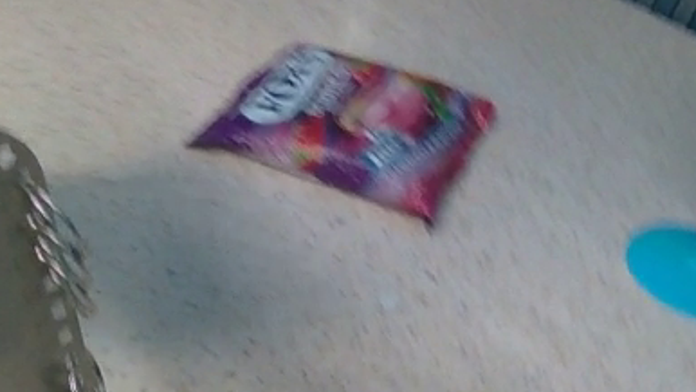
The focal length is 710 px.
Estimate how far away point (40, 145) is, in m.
0.458
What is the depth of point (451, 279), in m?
0.387
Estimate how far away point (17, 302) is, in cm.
14.6
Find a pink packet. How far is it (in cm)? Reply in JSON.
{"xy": [381, 132], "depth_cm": 43.0}
